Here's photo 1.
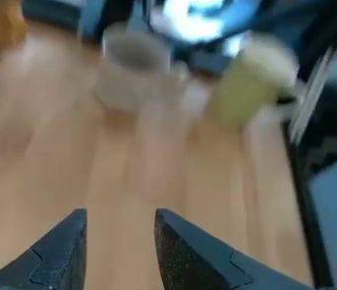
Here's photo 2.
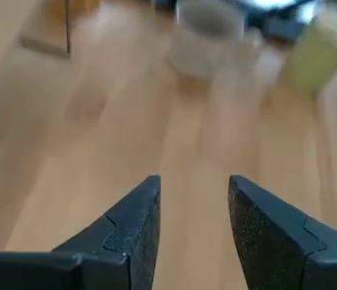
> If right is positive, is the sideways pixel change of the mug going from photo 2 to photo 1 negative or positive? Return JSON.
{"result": "negative"}
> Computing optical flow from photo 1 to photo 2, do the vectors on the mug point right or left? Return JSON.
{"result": "right"}
